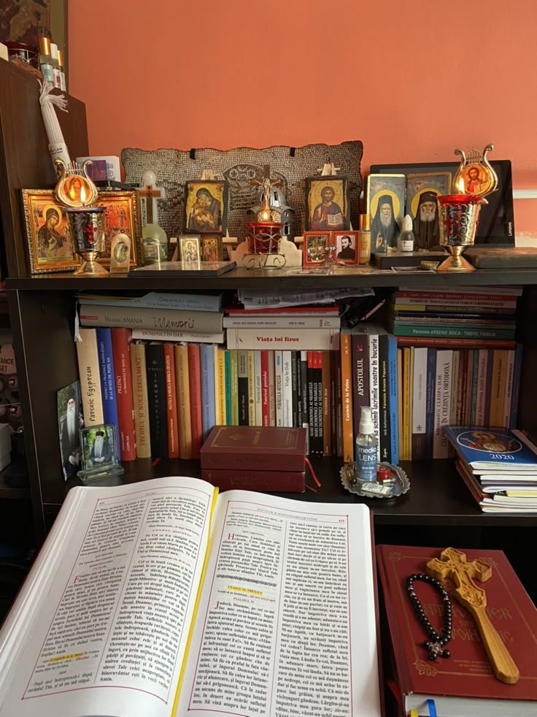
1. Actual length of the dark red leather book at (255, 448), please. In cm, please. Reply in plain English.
The maximum extent of the dark red leather book at (255, 448) is roughly 14.8 cm.
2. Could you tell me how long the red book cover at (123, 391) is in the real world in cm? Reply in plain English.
Taking its longest dimension, the red book cover at (123, 391) measures about 20.3 cm.
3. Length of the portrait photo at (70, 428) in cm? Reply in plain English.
The maximum extent of the portrait photo at (70, 428) is roughly 14.3 cm.
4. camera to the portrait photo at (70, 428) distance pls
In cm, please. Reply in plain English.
Seen from the camera, the portrait photo at (70, 428) lies at a depth of 112.5 cm.
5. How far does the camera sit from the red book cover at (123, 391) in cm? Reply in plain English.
In this image, the depth of the red book cover at (123, 391) is roughly 114.2 cm.
